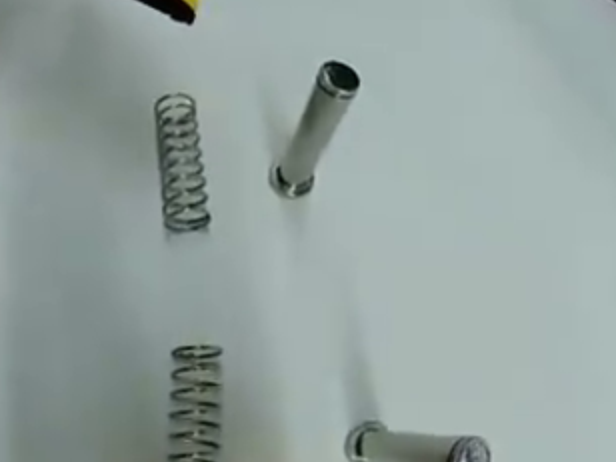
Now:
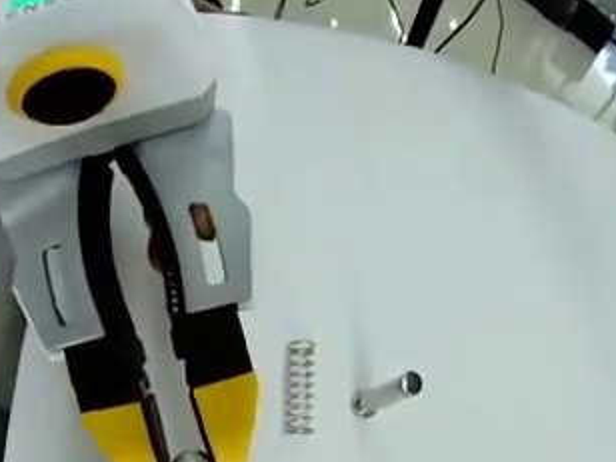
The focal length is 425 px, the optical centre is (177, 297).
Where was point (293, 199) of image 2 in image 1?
out of view
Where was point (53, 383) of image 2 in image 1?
out of view
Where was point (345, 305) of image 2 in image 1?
[236, 65]
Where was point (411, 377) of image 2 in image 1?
[332, 68]
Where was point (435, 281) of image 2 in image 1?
[361, 41]
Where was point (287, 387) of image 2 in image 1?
[162, 167]
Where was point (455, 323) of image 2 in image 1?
[401, 84]
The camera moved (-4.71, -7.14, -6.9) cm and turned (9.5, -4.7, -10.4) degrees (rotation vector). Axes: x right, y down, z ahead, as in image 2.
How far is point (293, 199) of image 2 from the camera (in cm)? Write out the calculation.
Same point in image 1: out of view, so can't triangulate
Estimated depth: about 28.2 cm
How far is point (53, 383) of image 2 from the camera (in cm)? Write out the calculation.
Same point in image 1: out of view, so can't triangulate
Estimated depth: about 23.1 cm
